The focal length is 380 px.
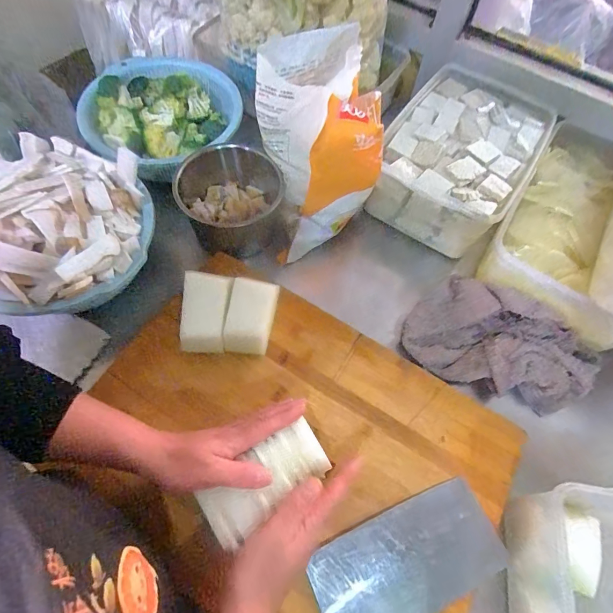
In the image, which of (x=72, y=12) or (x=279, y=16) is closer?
(x=279, y=16)

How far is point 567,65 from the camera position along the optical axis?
582 millimetres

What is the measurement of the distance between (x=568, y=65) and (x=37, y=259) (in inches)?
30.12

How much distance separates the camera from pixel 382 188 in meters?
0.519

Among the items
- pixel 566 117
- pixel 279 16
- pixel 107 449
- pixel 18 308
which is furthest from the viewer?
pixel 566 117

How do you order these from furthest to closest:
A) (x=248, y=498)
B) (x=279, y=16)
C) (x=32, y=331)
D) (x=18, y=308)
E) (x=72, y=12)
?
(x=72, y=12)
(x=279, y=16)
(x=32, y=331)
(x=18, y=308)
(x=248, y=498)

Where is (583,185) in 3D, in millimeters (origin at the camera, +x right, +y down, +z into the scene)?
(410, -179, 566)

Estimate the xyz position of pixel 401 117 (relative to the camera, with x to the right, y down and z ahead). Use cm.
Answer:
(13.6, -27.2, 55.0)

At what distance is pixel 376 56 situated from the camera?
0.591 meters

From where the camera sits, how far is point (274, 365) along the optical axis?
0.443 metres

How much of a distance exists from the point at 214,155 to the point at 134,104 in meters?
0.146

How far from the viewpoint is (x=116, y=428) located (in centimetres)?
31.9

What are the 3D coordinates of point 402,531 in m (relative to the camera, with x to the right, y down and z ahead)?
(0.095, 0.222, 0.378)

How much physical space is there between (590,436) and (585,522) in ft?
0.650

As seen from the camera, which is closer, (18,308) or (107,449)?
(107,449)

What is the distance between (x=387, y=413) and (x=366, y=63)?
50.0 cm

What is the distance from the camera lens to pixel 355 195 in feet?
1.643

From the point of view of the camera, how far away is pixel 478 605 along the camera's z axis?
39.1 centimetres

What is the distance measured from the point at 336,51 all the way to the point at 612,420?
0.583m

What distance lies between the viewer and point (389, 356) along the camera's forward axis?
0.464m

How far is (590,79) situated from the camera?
563mm

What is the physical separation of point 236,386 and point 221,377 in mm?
20
